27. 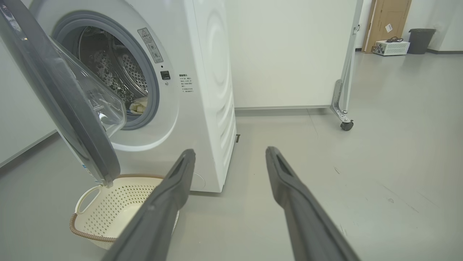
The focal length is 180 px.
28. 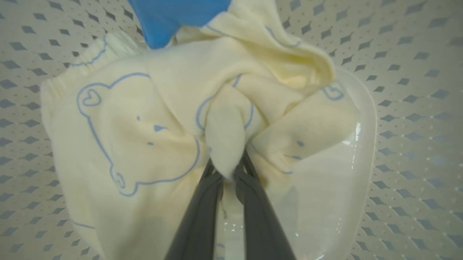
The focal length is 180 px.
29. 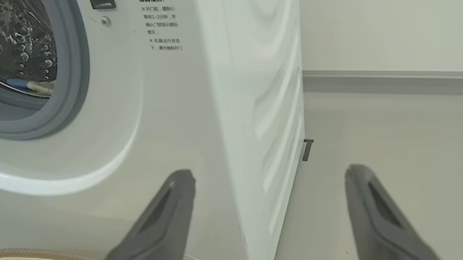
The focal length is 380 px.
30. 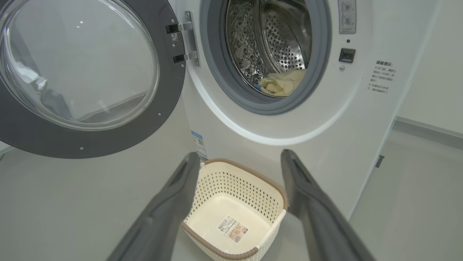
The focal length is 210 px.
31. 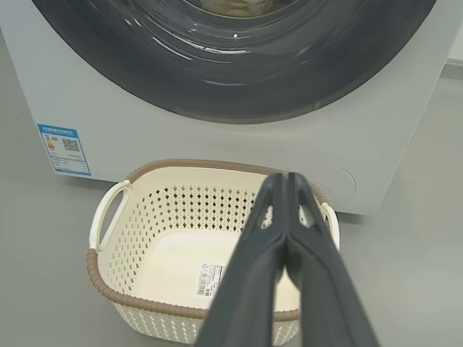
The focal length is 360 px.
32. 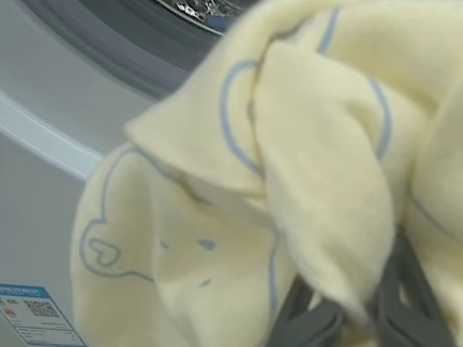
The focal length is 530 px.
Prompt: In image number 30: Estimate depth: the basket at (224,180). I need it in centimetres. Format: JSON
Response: {"result_cm": 68.0}

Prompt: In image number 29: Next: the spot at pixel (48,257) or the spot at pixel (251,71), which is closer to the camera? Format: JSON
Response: {"result": "spot at pixel (251,71)"}

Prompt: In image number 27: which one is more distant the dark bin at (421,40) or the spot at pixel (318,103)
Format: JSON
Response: {"result": "dark bin at (421,40)"}

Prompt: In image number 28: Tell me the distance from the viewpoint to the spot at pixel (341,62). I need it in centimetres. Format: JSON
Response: {"result_cm": 11.5}

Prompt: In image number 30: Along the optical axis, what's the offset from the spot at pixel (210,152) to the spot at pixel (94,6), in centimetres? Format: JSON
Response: {"result_cm": -39.4}

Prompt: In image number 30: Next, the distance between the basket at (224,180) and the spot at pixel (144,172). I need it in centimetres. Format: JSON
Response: {"result_cm": 37.2}

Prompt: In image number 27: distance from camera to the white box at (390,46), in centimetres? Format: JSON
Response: {"result_cm": 231.7}

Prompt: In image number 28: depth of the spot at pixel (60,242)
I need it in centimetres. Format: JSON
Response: {"result_cm": 12.6}

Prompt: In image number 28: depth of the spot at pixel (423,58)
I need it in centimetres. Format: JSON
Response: {"result_cm": 7.4}

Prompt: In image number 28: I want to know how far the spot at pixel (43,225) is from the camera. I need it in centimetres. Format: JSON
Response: {"result_cm": 12.4}

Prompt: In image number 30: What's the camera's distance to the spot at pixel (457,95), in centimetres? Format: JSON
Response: {"result_cm": 70.6}

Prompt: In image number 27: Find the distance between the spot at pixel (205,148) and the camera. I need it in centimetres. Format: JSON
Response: {"result_cm": 57.2}

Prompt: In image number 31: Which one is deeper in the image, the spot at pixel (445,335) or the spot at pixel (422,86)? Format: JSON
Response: {"result": "spot at pixel (445,335)"}

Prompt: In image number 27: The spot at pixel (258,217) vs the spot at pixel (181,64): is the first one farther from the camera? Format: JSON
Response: {"result": true}

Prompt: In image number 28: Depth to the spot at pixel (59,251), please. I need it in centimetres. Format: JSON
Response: {"result_cm": 12.3}

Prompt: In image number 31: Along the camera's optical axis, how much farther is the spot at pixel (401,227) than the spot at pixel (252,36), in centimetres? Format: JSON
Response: {"result_cm": 20.8}

